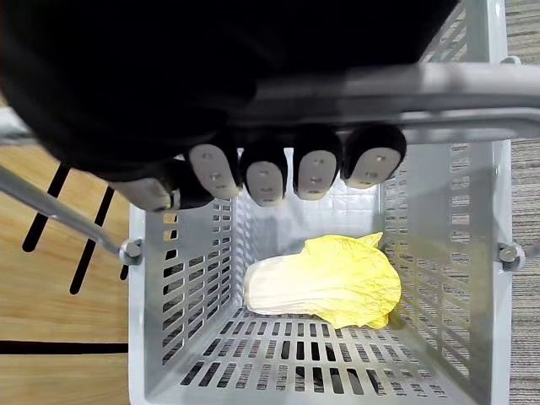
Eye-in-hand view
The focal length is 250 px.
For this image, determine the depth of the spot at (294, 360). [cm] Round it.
Roughly 24 centimetres.
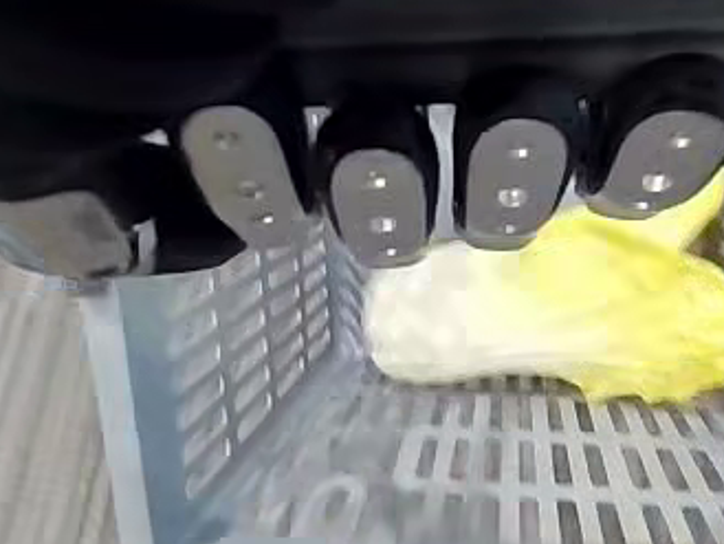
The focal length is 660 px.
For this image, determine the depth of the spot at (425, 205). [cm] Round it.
Roughly 9 centimetres.
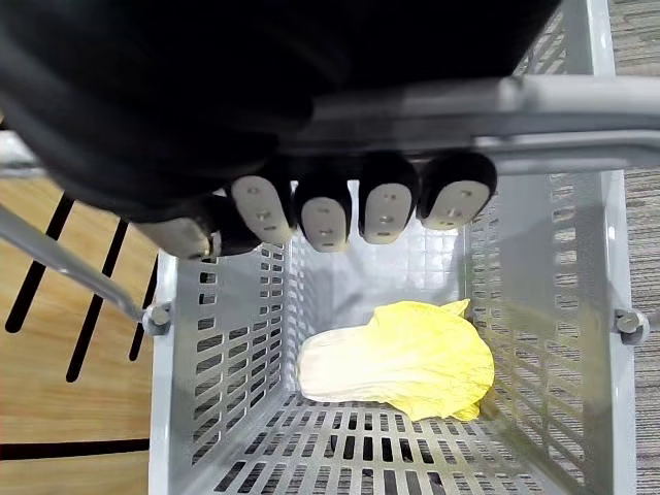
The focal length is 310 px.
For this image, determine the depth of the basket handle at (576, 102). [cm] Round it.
Roughly 7 centimetres.
